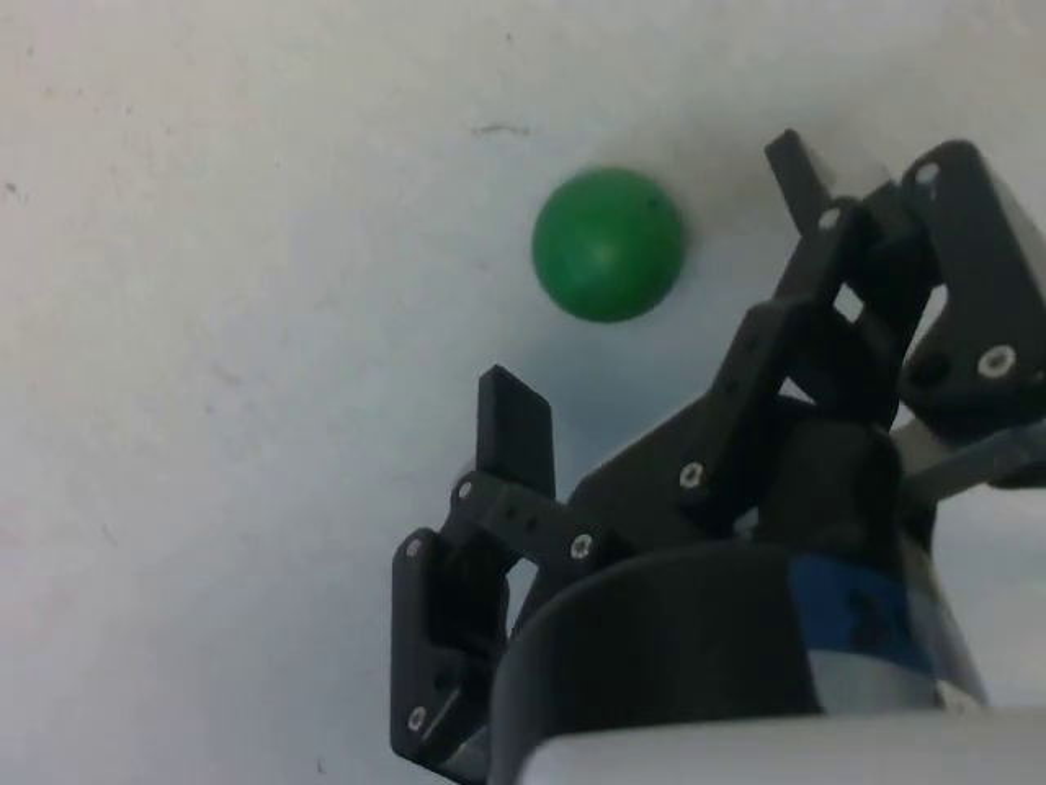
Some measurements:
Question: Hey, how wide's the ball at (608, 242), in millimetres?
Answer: 42

